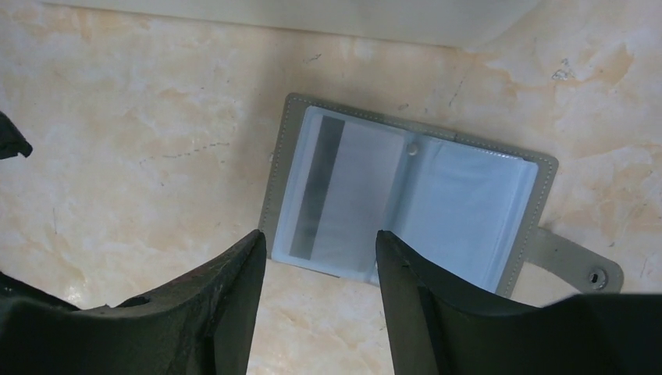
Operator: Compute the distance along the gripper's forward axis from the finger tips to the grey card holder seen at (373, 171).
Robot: 59 mm
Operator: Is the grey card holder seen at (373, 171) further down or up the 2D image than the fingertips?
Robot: up
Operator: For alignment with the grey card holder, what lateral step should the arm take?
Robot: right: 30 mm
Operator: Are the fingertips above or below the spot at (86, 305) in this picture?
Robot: above
